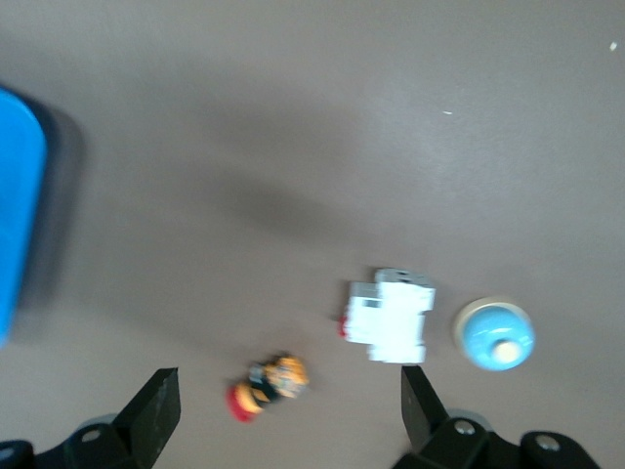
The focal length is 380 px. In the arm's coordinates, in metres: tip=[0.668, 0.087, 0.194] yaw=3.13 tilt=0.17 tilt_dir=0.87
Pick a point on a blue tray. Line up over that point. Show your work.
Blue tray: pixel (22, 141)
Where the gripper would land: (324, 248)
Offset right in the image ~ -0.280 m
Offset up in the image ~ 0.101 m
Image right, in the arm's axes = (cos(yaw), sin(yaw)) = (cos(3.13), sin(3.13)) = (-1.000, 0.012)
Image up, in the arm's axes = (-sin(yaw), cos(yaw)) = (-0.012, -1.000)
Move = offset right * image right + offset up * image up = -0.280 * (-1.000, 0.012) + 0.101 * (-0.012, -1.000) = (0.279, -0.104) m
Target = tip + move = (0.668, 0.087) + (0.279, -0.104) = (0.947, -0.017) m
Length of the move = sqrt(0.279**2 + (-0.104)**2) = 0.298 m
Lined up before moving (within 0.02 m)? 0.298 >= 0.02, so no
